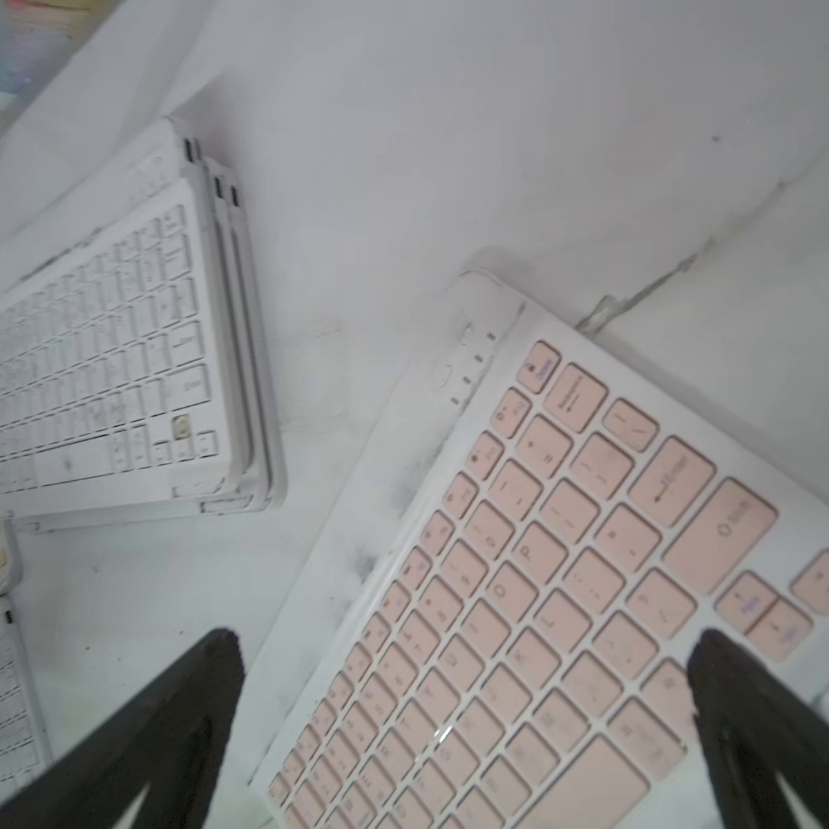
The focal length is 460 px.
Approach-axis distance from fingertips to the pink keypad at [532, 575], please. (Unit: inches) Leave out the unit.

2.0

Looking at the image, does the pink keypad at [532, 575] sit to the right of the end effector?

Yes.

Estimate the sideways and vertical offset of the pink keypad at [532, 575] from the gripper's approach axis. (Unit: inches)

right by 0.9 / down by 1.2

